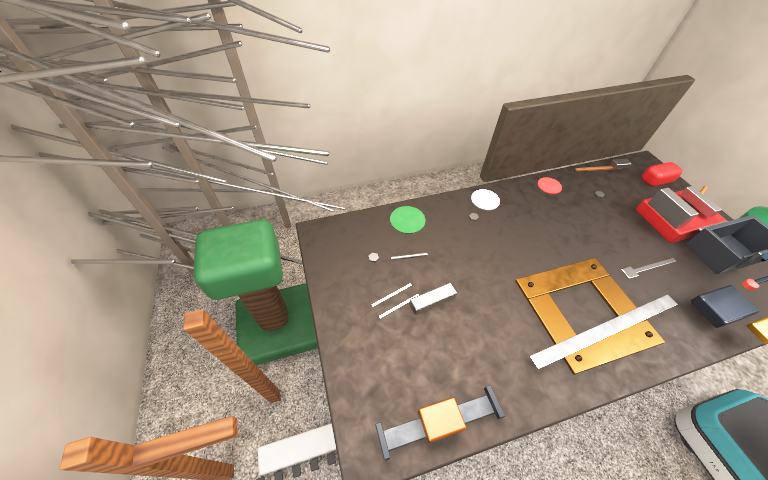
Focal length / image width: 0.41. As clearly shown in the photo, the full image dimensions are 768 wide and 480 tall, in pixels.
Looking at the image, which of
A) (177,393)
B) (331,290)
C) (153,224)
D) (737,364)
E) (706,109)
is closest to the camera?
(331,290)

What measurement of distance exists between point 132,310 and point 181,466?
46.78 inches

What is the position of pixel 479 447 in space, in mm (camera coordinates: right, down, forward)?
(313, 680, 1077)

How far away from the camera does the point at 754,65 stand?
231.5 cm

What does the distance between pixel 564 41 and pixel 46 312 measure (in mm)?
3535

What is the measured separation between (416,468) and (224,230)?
1.23 metres

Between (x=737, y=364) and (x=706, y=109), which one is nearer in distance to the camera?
(x=737, y=364)

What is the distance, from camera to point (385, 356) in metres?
1.25

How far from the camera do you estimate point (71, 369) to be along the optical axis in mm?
1483

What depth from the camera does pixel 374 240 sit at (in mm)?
1587

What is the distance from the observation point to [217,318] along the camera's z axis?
7.301 ft

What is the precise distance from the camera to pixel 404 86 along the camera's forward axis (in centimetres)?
240.0

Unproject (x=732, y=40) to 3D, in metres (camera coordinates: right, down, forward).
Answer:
(2.541, -1.454, 2.397)

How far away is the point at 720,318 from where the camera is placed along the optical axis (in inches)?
50.58

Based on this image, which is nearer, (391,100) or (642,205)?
(642,205)

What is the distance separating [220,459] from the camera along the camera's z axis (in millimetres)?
1746

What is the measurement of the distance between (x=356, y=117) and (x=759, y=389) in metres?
3.15

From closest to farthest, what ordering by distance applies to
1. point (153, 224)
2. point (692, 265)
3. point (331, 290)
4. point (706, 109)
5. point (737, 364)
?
point (331, 290)
point (692, 265)
point (153, 224)
point (737, 364)
point (706, 109)

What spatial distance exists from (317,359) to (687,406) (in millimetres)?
2183

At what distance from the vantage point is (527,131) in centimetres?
163.3

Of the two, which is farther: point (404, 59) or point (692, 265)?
point (404, 59)

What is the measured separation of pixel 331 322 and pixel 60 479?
4.086 feet

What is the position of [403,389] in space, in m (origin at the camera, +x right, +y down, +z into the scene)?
(0.070, 0.537, 1.180)
